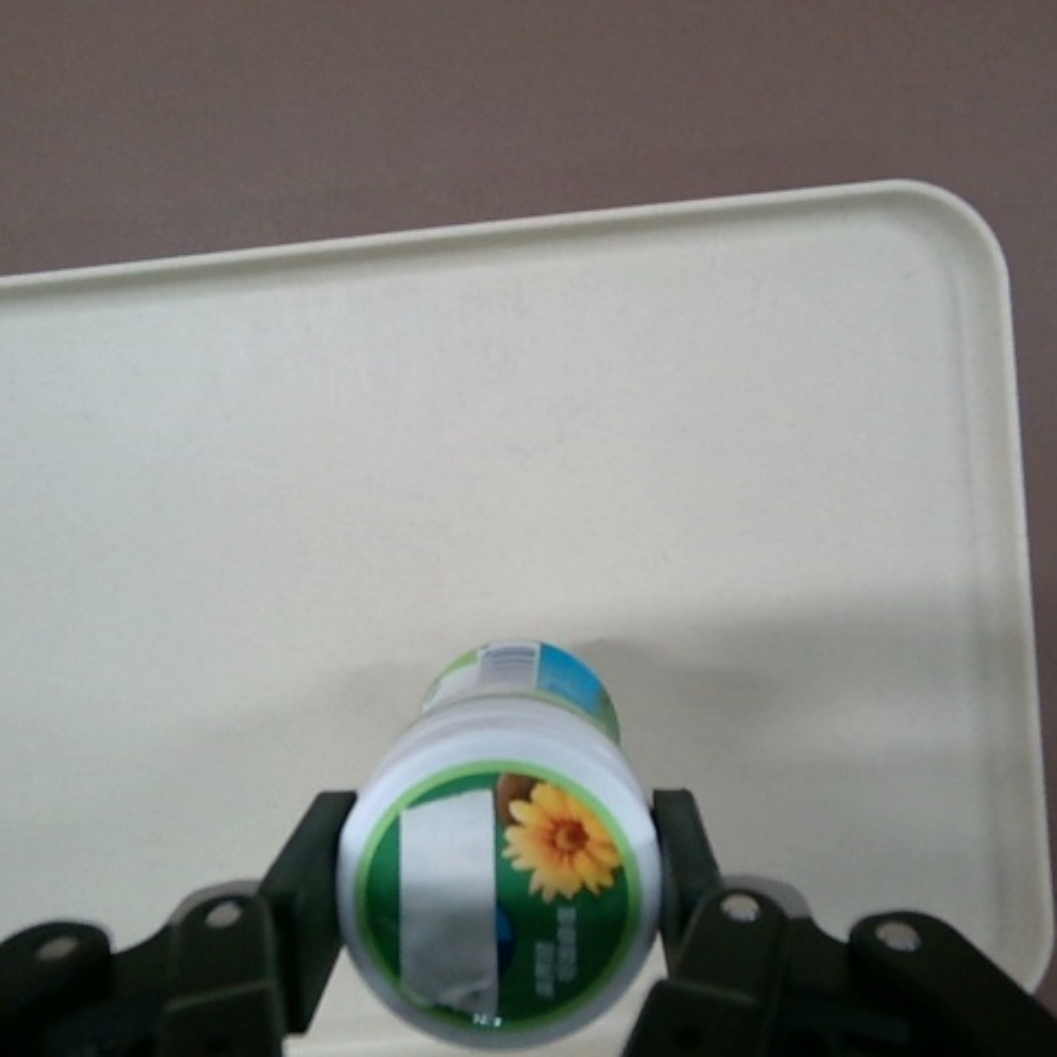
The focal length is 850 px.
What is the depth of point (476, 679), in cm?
17.1
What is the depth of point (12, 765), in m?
0.280
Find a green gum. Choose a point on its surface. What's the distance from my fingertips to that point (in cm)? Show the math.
Where the fingertips would meet: at (507, 821), depth ≈ 15.5 cm
Green gum: at (503, 890), depth ≈ 13.1 cm
Forward = object depth − fingertip depth = 13.1 − 15.5 = -2.4 cm
Right of the fingertips ≈ 0.1 cm
Down from the fingertips ≈ 0.3 cm
Distance = √(forward² + right² + down²) = √((-2.4)² + 0.1² + 0.3²) = 2.4 cm
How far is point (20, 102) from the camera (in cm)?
26.9
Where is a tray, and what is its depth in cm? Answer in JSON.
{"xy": [179, 509], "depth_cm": 27.5}
